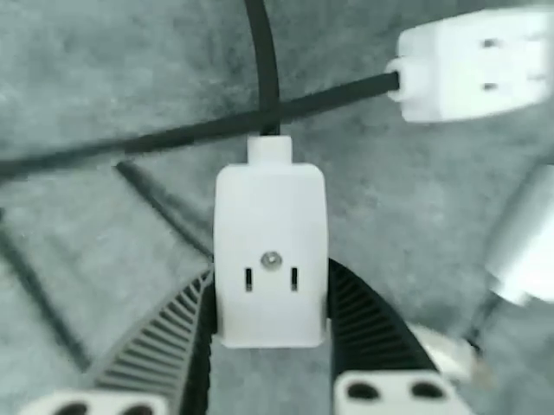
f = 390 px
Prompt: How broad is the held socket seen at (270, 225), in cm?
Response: about 3.1 centimetres

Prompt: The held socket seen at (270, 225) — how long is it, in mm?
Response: about 59 millimetres

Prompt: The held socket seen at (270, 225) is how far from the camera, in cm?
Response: about 10.7 centimetres

